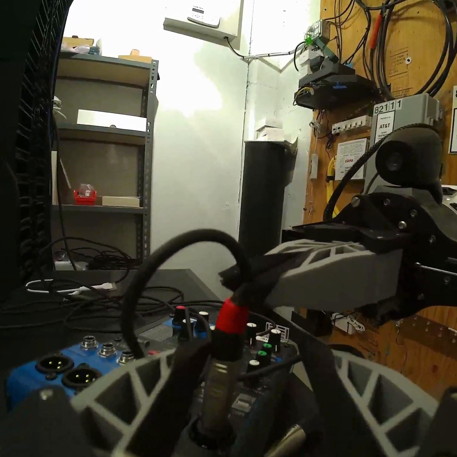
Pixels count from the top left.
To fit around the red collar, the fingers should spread 1.2 cm.
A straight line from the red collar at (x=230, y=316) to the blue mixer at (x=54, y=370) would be 12.4 cm long.
